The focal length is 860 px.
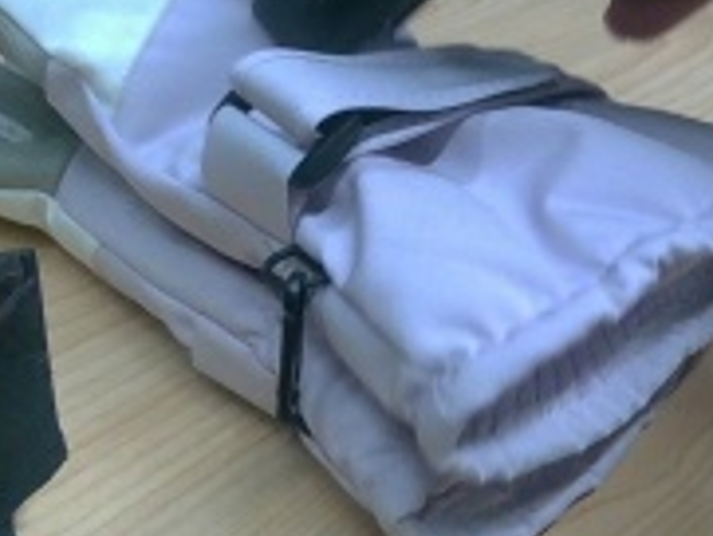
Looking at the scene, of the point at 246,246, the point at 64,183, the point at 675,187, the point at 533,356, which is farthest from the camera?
the point at 64,183

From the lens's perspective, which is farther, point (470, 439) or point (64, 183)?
point (64, 183)

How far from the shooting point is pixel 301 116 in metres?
0.150

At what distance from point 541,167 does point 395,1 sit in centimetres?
4.7

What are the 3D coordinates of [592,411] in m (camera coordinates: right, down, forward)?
(0.040, 0.024, 0.142)

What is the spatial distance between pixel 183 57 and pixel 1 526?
0.422 ft

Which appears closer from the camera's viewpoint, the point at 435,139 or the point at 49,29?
the point at 435,139

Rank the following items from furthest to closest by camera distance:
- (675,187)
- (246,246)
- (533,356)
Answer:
(246,246) > (675,187) > (533,356)

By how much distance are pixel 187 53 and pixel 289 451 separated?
0.088 m

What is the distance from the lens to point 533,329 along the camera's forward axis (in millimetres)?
127

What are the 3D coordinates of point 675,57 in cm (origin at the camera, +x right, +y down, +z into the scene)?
(14.3, -9.4, 37.5)

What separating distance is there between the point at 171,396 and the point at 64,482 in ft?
0.098

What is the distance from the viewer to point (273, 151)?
6.04 inches

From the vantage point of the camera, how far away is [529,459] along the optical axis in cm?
13.5

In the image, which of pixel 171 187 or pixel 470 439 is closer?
pixel 470 439

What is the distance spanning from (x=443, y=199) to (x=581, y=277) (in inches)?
1.05

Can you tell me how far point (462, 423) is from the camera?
0.405 ft

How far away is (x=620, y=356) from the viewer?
0.147 metres

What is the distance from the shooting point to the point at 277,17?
7.19 inches

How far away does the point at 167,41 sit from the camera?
7.39 inches

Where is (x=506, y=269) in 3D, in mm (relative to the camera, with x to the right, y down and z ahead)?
(24, 0, 134)

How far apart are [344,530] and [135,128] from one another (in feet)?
0.309

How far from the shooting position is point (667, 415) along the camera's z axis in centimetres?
18.8
